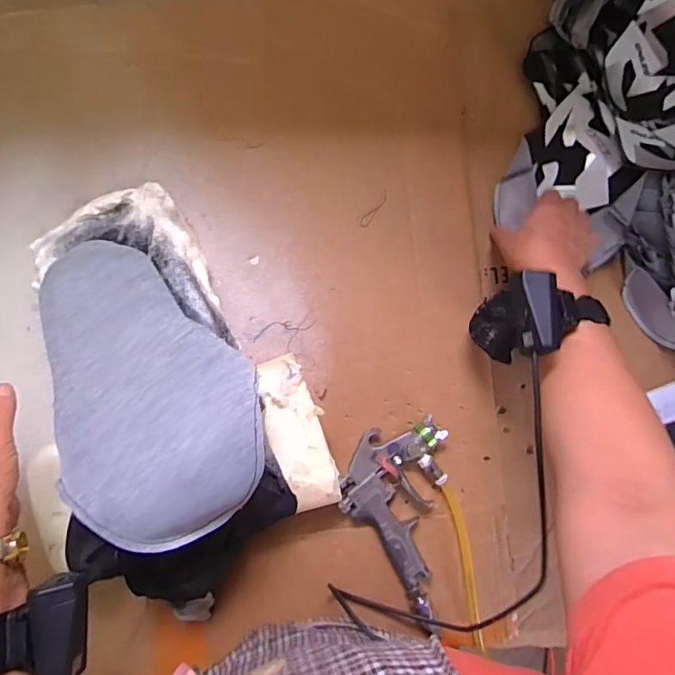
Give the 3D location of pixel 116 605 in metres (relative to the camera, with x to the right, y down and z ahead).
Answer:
(-0.241, 0.291, 0.533)

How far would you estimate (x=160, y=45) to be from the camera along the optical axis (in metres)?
0.57

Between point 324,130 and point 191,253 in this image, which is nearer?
point 191,253

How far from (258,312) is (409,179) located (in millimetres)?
229

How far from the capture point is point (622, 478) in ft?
1.11

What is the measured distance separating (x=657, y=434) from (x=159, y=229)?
45.6 centimetres

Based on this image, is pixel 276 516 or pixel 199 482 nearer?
pixel 199 482

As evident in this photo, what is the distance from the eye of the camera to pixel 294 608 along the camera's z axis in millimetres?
542

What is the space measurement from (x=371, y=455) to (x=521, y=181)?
360mm

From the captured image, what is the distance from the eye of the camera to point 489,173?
1.892 ft

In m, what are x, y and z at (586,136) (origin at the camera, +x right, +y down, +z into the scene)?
(0.293, -0.235, 0.575)

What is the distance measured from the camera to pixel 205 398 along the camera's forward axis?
0.40m

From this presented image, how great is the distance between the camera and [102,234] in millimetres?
478

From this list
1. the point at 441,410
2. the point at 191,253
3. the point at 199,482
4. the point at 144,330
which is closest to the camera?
the point at 199,482

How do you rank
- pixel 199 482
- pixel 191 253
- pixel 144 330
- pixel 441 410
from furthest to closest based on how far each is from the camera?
1. pixel 441 410
2. pixel 191 253
3. pixel 144 330
4. pixel 199 482

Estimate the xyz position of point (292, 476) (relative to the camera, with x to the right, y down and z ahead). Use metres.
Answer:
(-0.045, 0.137, 0.484)

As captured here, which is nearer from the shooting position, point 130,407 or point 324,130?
point 130,407

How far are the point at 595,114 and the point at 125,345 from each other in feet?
1.87

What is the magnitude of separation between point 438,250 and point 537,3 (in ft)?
1.06

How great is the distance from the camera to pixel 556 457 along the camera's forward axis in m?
0.39

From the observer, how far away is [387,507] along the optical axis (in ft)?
1.73

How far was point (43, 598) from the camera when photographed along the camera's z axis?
1.093ft

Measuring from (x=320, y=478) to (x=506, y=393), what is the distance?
0.24 m
